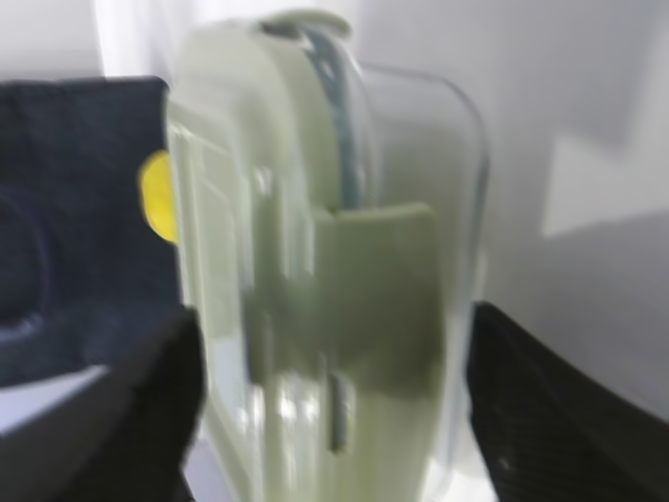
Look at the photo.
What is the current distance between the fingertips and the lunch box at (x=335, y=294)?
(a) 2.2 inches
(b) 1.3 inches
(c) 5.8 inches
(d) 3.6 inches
(b)
